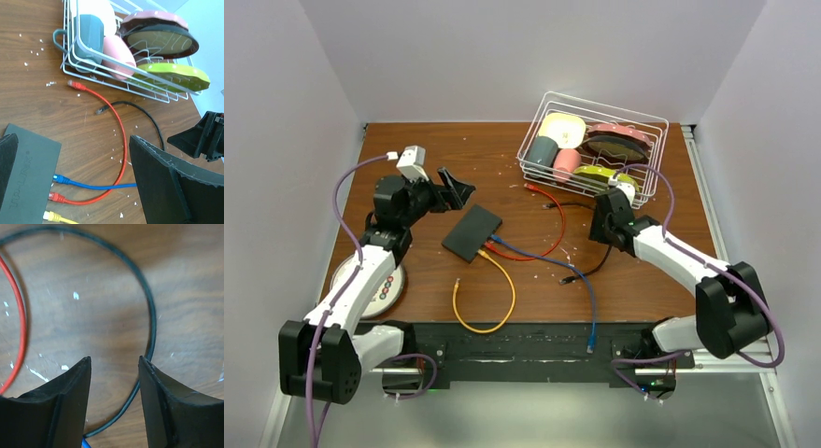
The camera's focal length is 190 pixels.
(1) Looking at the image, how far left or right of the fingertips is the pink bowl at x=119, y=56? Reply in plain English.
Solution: 91 mm to the right, more or less.
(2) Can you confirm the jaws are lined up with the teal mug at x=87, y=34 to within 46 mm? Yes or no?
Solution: No
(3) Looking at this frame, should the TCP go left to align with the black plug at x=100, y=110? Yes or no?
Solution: No
